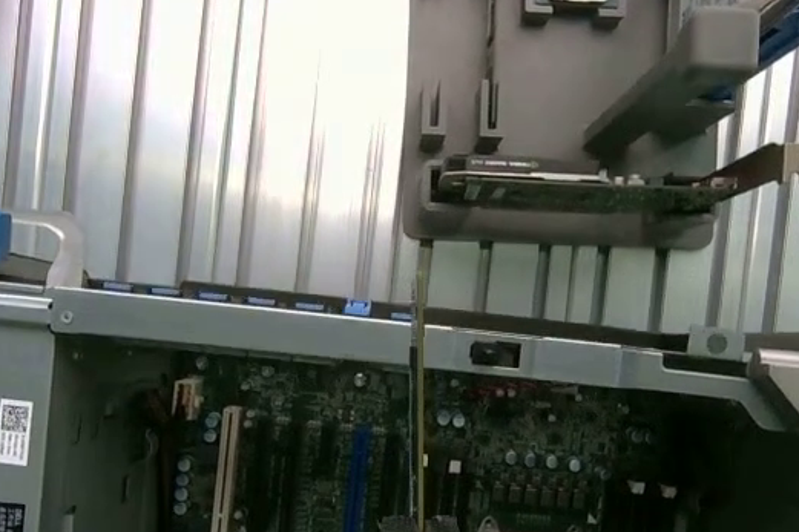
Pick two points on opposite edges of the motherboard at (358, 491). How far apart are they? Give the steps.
True size ≈ 28.2 cm
Edge pixels: (169, 483), (606, 502)
Size in pixels = √((606 - 169)² + (502 - 483)²) = 437 px
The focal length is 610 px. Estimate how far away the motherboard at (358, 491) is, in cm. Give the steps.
Depth = focal length · true size / size in pixels = 610 · 28.2 / 437 = 39.4 cm
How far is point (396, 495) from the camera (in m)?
0.387
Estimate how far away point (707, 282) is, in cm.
40.8
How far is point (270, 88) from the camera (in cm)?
39.6
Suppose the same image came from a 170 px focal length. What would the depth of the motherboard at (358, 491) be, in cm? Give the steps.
Depth = focal length · true size / size in pixels = 170 · 28.2 / 437 = 11.0 cm
